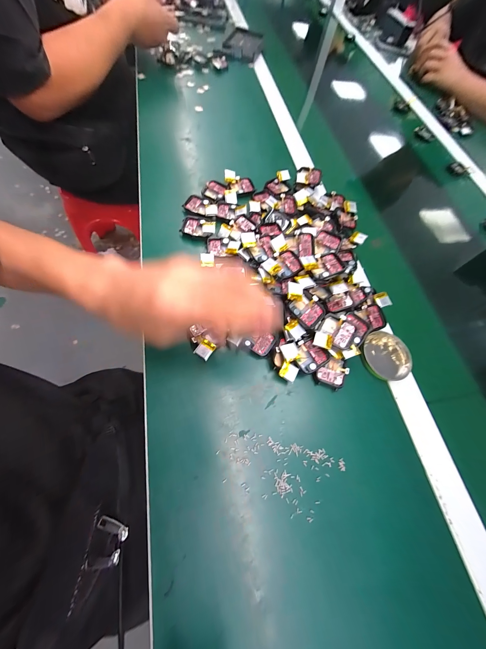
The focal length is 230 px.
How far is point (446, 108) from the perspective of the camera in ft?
2.19

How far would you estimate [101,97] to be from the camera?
0.51 m

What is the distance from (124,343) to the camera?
108.0cm

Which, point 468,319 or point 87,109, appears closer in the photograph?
point 87,109

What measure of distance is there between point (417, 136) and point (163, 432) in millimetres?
887

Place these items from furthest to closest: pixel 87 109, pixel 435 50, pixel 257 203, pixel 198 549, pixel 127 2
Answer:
pixel 435 50, pixel 87 109, pixel 127 2, pixel 257 203, pixel 198 549

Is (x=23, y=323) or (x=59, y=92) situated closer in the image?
(x=59, y=92)

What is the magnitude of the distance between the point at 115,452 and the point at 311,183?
54.2 centimetres

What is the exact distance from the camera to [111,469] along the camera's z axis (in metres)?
0.32

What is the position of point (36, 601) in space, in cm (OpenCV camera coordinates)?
(-22.9, 30.7, 25.3)

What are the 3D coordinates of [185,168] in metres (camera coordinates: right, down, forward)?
(-0.105, -0.284, 0.417)

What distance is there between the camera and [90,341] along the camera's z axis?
1.04m

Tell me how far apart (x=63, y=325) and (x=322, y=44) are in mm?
1650

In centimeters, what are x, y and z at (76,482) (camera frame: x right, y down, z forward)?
(-21.9, 20.8, 30.1)

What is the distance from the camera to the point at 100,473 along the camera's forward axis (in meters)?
0.31

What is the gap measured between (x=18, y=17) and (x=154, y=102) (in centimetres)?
21.8

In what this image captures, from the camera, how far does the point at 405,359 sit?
31.2 centimetres

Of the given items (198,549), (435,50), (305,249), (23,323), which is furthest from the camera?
(23,323)

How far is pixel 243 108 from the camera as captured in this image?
499mm

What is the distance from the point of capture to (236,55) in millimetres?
603

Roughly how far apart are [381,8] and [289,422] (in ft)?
4.88

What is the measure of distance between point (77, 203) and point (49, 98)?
363mm

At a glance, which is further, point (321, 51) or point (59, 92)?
point (321, 51)
